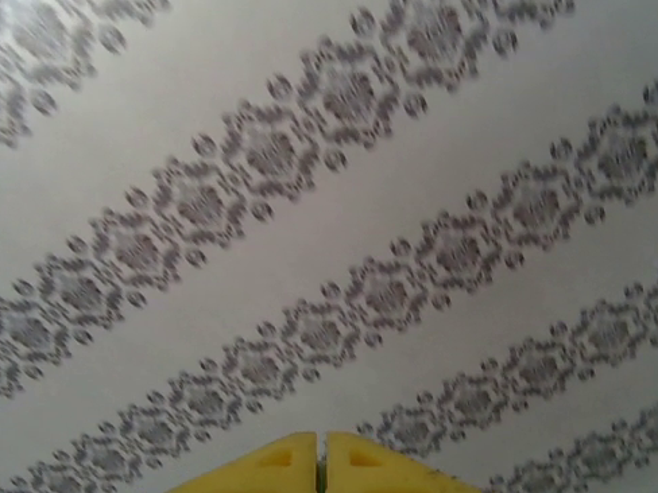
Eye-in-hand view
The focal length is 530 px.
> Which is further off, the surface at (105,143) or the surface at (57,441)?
The surface at (57,441).
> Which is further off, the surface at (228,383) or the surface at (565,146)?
The surface at (228,383).
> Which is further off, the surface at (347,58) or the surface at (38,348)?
The surface at (38,348).
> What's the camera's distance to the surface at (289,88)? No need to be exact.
0.32 m.
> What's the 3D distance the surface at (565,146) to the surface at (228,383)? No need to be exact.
0.30 m.
